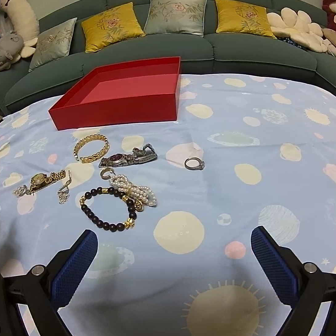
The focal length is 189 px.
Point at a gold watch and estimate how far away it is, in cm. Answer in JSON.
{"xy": [42, 179], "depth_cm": 22.4}
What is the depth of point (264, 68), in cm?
81.7
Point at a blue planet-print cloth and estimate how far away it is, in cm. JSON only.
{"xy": [279, 174], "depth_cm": 20.7}
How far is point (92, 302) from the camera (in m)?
0.130
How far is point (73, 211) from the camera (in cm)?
19.7
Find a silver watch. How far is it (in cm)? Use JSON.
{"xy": [128, 158], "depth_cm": 24.1}
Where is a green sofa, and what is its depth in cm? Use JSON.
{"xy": [234, 46], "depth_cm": 79.7}
